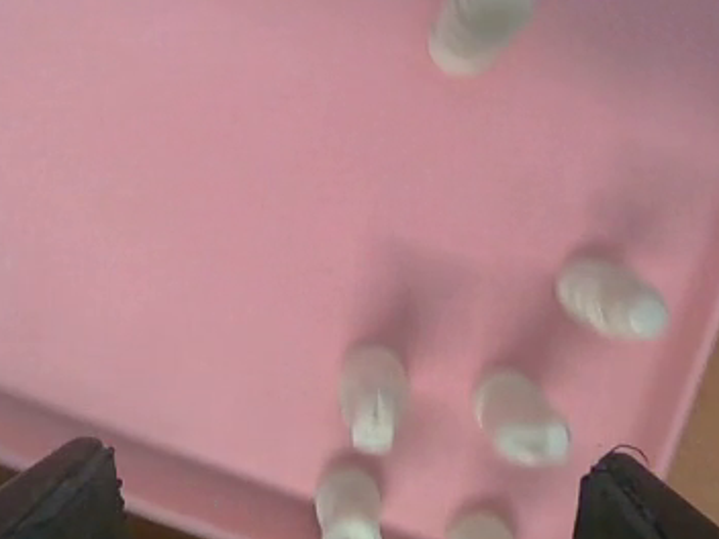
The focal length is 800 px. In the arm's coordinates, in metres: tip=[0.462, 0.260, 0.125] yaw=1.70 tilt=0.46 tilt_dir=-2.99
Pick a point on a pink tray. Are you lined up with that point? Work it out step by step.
Pink tray: at (84, 137)
Spot straight below the gripper: (362, 349)
Error right in the image ≈ -0.070 m
Error up in the image ≈ 0.052 m
Image right, in the arm's axes = (cos(yaw), sin(yaw)) = (cos(1.70), sin(1.70)) = (-0.129, 0.992)
Image up, in the arm's axes = (-sin(yaw), cos(yaw)) = (-0.992, -0.129)
Move = error right × image right + error up × image up = -0.070 × (-0.129, 0.992) + 0.052 × (-0.992, -0.129) = (-0.043, -0.076) m
Goal = tip + move = (0.462, 0.260) + (-0.043, -0.076) = (0.419, 0.184) m
Length of the move = √((-0.043)² + (-0.076)²) = 0.087 m
Lined up (within 0.02 m)? 0.087 ≥ 0.02, so no
